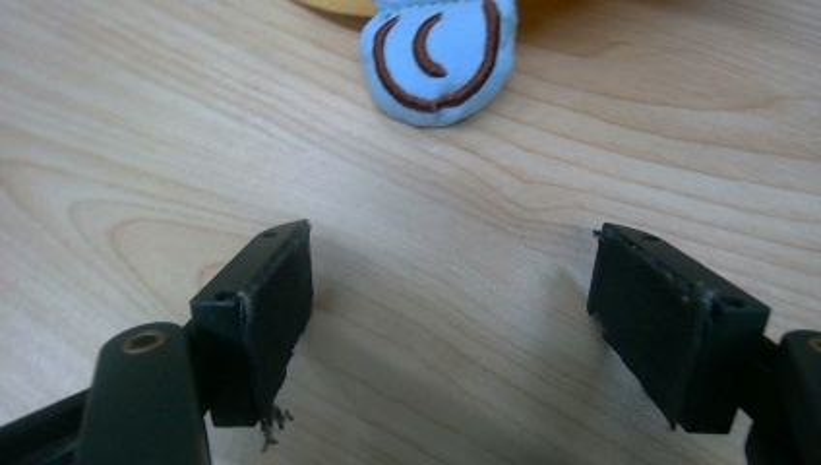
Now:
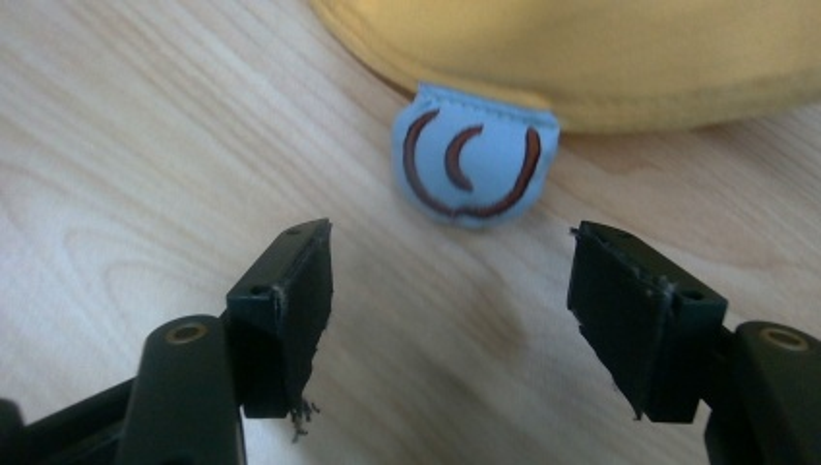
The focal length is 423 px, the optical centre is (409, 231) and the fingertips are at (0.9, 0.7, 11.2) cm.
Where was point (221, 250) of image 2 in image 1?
[219, 193]
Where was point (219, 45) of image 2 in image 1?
[192, 30]
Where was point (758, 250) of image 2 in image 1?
[753, 92]
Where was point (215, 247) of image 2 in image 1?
[213, 190]
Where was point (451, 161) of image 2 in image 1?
[419, 53]
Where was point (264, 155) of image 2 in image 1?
[247, 107]
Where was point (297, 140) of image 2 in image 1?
[276, 89]
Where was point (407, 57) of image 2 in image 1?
out of view
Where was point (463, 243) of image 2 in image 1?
[452, 141]
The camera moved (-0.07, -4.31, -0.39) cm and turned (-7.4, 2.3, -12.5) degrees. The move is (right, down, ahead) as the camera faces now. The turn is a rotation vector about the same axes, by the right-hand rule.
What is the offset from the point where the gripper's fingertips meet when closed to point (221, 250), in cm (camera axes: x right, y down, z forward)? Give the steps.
Match in image 1: (219, 193)
Lens distortion: small
Corrected for the turn = (219, 193) rotated by (7.4, -2.3, 12.5) degrees = (212, 92)
Shift in y = 92 - 250 = -158 px
Pixels from centre = 92 - 231 = -139 px
Depth = (focal length * move down - pixels from centre * move ahead) / shift = (423 * (-4.31) - (-139) * (-0.39)) / (-158) = (-1823.13 - 54.21) / (-158) = -1877.34 / (-158) = 11.9 cm
Right of the camera = (x - centre x) * depth / focal length = (221 - 409) * 11.9 / 423 = -5.3 cm
Down from the camera = (y - centre y) * depth / focal length = (250 - 231) * 11.9 / 423 = 0.5 cm
From the fingertips = (right, down, depth) - fingertips = (-5.3, 0.5, 11.9) - (0.9, 0.7, 11.2) = (-6.2, -0.2, 0.7) cm
Between the fingers? no
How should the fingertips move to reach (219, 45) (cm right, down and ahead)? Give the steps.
Match in image 1: (192, 30)
Lens distortion: small
Corrected for the turn = (192, 30) rotated by (7.4, -2.3, 12.5) degrees = (212, -97)
Shift in y = -97 - 45 = -142 px
Pixels from centre = -97 - 231 = -328 px
Depth = (focal length * move down - pixels from centre * move ahead) / shift = (423 * (-4.31) - (-328) * (-0.39)) / (-142) = (-1823.13 - 127.92) / (-142) = -1951.05 / (-142) = 13.7 cm
Right of the camera = (x - centre x) * depth / focal length = (219 - 409) * 13.7 / 423 = -6.2 cm
Down from the camera = (y - centre y) * depth / focal length = (45 - 231) * 13.7 / 423 = -6.0 cm
From the fingertips = (right, down, depth) - fingertips = (-6.2, -6.0, 13.7) - (0.9, 0.7, 11.2) = (-7.1, -6.7, 2.5) cm
Between the fingers? no
